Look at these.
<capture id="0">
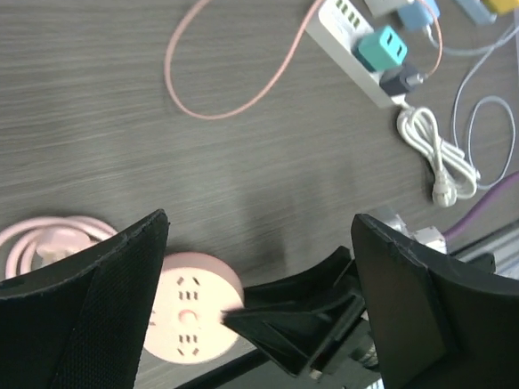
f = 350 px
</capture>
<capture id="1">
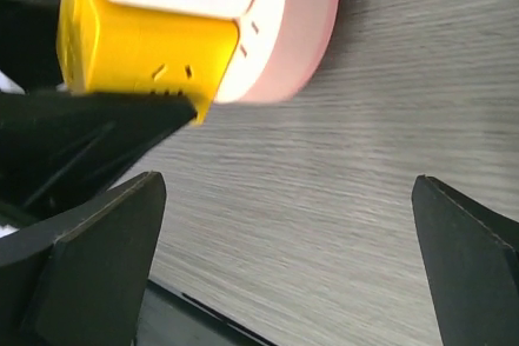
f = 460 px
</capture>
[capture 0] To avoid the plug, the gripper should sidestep left.
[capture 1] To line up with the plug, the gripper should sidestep left.
